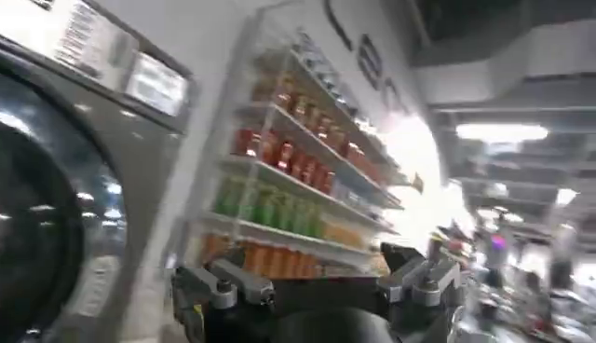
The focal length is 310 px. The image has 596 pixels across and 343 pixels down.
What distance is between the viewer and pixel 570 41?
3478mm

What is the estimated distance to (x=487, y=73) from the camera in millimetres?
3933

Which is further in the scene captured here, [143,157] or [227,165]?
[227,165]

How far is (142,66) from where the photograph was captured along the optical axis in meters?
0.566

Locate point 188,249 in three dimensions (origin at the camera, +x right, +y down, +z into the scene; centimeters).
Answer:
(-60.0, 37.9, 163.3)

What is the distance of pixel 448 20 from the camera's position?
4.191 m

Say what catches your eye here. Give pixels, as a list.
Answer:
- grey machine [64, 167]

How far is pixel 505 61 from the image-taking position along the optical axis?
3.815 meters

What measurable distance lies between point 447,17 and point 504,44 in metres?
0.931

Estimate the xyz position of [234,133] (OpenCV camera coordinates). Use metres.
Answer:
(-0.389, -0.253, 1.781)

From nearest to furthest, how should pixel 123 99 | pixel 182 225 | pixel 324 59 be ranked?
1. pixel 123 99
2. pixel 182 225
3. pixel 324 59

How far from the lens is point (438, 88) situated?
4565 mm

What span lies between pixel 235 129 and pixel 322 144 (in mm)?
576

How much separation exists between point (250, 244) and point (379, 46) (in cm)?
269.0

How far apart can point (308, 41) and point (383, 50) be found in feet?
4.761

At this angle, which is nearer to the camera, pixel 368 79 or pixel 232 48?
pixel 232 48

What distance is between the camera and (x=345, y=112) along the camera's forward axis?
218.4 centimetres

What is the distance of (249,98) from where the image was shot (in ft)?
6.012
